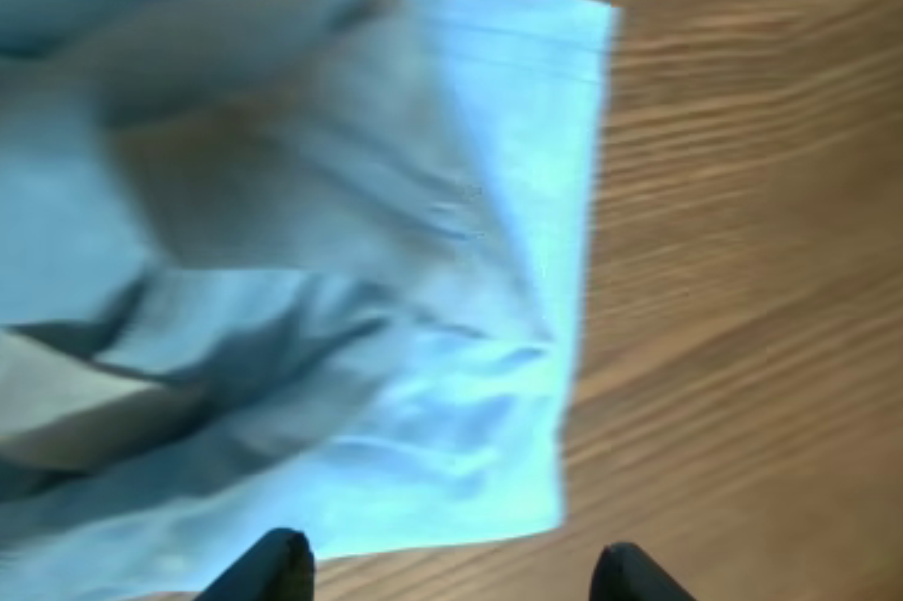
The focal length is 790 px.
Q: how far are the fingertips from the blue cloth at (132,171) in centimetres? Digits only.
13.3
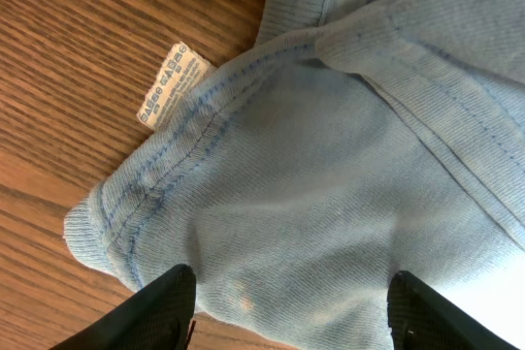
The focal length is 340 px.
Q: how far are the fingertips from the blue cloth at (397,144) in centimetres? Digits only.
5.0
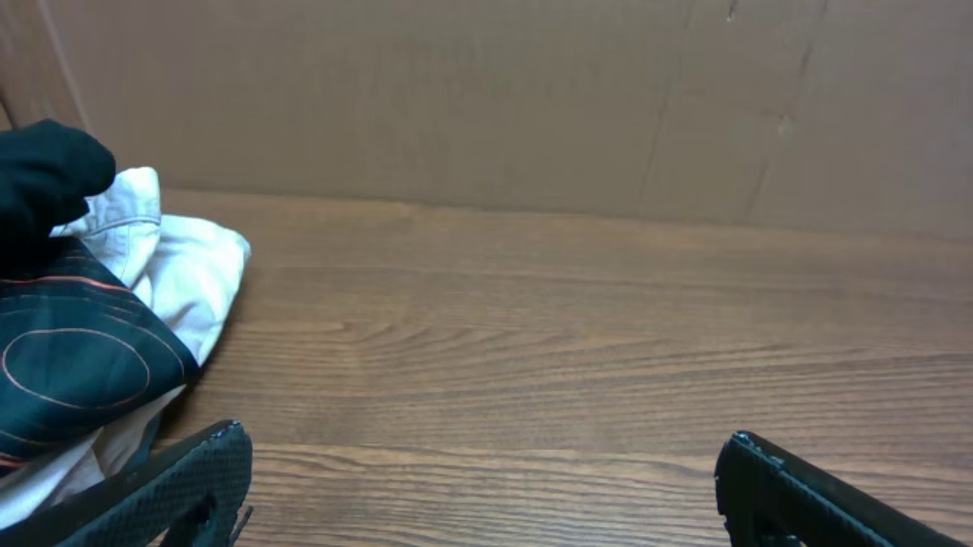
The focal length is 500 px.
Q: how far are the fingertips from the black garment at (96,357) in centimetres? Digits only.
19.8
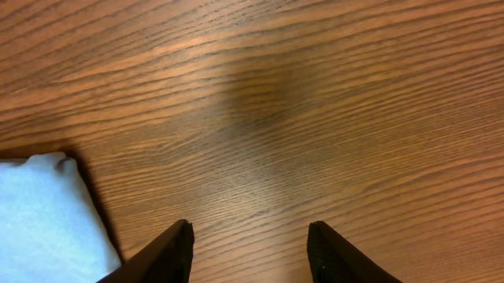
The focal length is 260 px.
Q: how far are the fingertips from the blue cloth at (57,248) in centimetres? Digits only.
25.6
